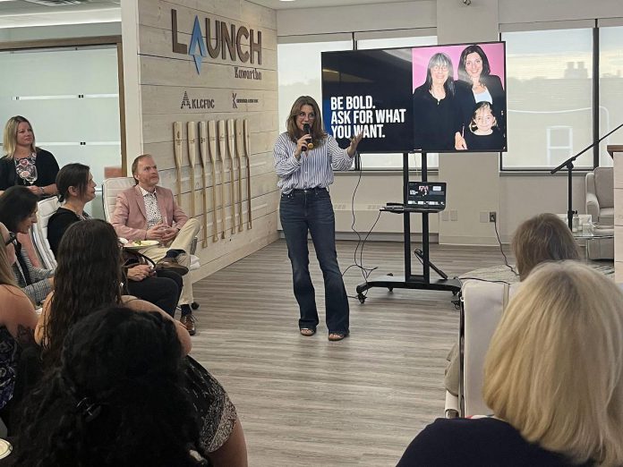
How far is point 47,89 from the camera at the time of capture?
25.7 ft

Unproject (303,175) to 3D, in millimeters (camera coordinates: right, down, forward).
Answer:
(-51, -387, 5828)

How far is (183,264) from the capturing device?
6238 millimetres

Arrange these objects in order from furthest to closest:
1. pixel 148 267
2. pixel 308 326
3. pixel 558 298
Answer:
1. pixel 308 326
2. pixel 148 267
3. pixel 558 298

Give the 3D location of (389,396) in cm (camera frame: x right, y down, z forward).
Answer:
(42, 88, 468)

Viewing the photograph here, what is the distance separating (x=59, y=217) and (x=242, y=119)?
12.9ft

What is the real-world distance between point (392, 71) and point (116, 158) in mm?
2563

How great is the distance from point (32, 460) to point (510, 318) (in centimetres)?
88

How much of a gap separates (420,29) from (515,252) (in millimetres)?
7005

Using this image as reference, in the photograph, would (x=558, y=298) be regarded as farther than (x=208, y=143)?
No

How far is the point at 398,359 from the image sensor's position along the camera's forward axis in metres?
5.39

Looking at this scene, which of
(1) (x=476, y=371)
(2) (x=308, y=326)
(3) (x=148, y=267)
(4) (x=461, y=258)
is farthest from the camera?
(4) (x=461, y=258)

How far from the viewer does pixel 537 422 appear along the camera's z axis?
1450 millimetres

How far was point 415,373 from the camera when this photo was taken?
16.7ft

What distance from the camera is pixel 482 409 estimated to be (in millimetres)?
3047

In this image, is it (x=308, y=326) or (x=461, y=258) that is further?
(x=461, y=258)

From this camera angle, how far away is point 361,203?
10.1 m

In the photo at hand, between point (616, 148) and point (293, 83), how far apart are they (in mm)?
5616

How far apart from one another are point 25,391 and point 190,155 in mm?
4719

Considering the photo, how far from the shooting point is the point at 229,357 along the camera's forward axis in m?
5.50

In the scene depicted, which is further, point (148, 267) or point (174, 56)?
point (174, 56)

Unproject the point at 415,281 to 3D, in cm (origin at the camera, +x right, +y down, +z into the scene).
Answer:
(85, 39, 710)

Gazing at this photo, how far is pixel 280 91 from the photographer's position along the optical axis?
1038 centimetres
